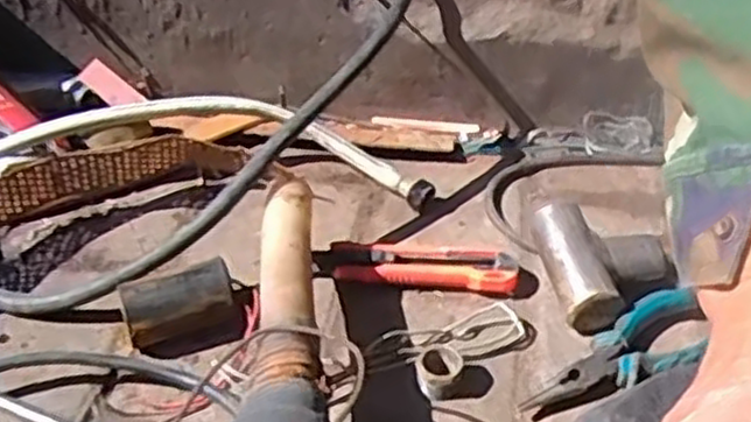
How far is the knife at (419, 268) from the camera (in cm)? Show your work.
Edges: (317, 257), (521, 276)
True size across the view ≈ 14.4 cm
Size in the image = sqrt((521 - 317)^2 + (276 - 257)^2) = 205 px
Focal length ≈ 850 px
Distance from the camera = focal length * true size / size in the image = 850 * 14.4 / 205 = 59.7 cm
